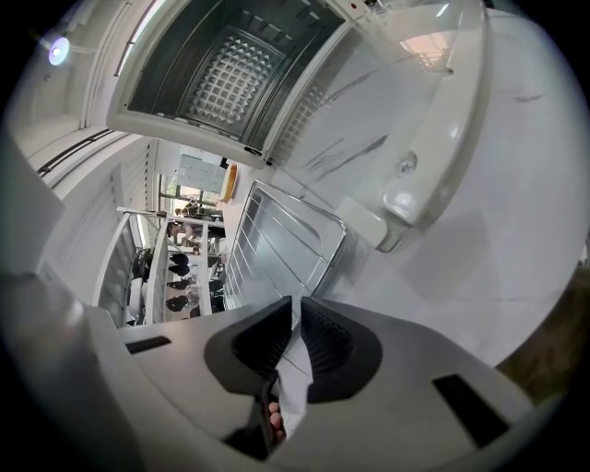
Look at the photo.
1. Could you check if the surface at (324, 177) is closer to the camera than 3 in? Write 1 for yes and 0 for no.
0
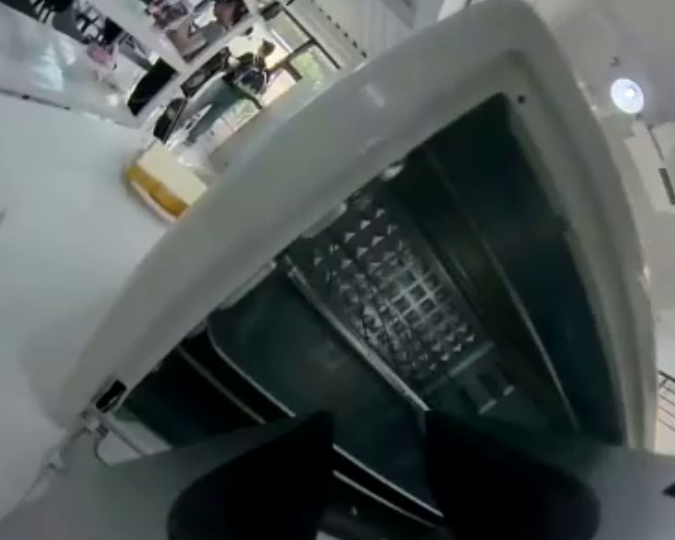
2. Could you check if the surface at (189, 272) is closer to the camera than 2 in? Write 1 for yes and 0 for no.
0
